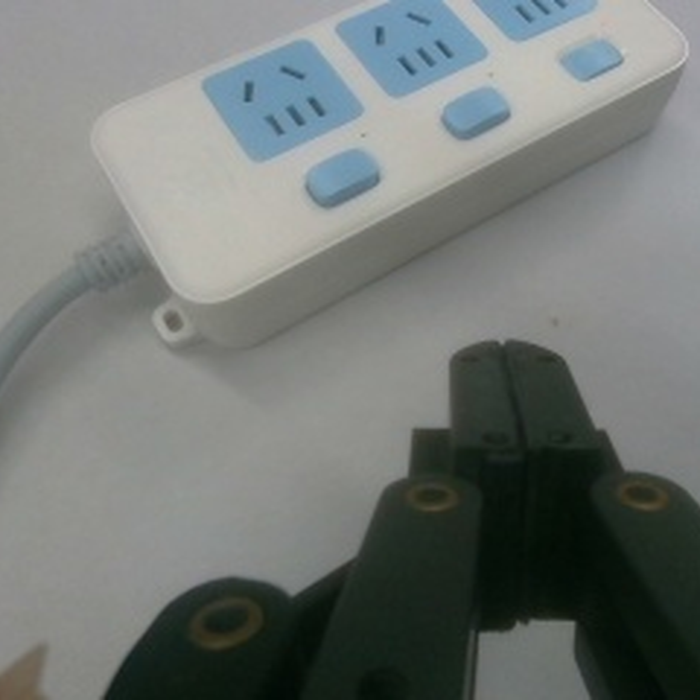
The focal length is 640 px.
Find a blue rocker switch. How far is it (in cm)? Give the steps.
Location: (345, 176)
Opposite edges: (308, 194), (375, 160)
Apparent size = √((375 − 308)² + (194 − 160)²) = 75 px
True size ≈ 2.0 cm
Depth = focal length × true size / apparent size = 640 × 2.0 / 75 = 17.1 cm
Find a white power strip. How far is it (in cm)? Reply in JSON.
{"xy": [392, 153], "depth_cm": 16.8}
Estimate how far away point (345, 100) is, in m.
0.174
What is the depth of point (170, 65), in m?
0.215
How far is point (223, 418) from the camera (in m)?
0.168
